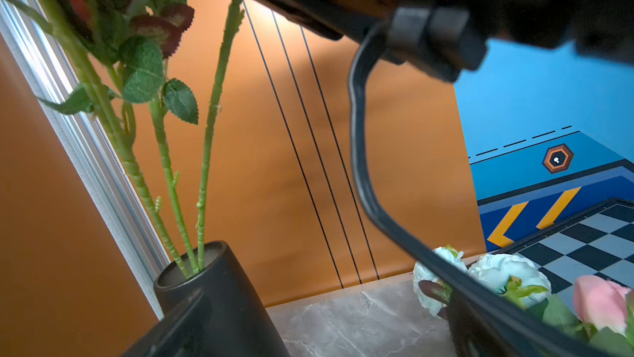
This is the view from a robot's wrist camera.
Prompt: For the black vase near (244,354) to switch to the other side of the gripper, must it move right or left in the camera's view?
Response: right

Prompt: From the middle of the image, which direction, right or left, should a sideways sweep go so that it meets the black-and-white chequered board near (609,239) on its way to the border?
Response: right

Prompt: In a 180-degree rotated copy of this photo, is the gripper to the left of the black vase near (244,354)?
Response: yes

